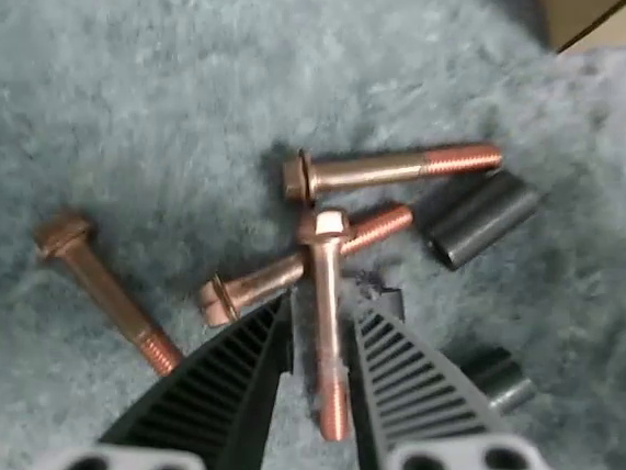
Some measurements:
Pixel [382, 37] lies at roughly 0.173 m from the camera.
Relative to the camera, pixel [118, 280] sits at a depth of 0.157 m.
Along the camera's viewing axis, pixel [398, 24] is 0.174 m out.
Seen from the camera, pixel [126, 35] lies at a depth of 0.166 m.
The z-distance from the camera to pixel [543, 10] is 0.176 m.
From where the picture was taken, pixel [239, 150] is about 0.165 m away.
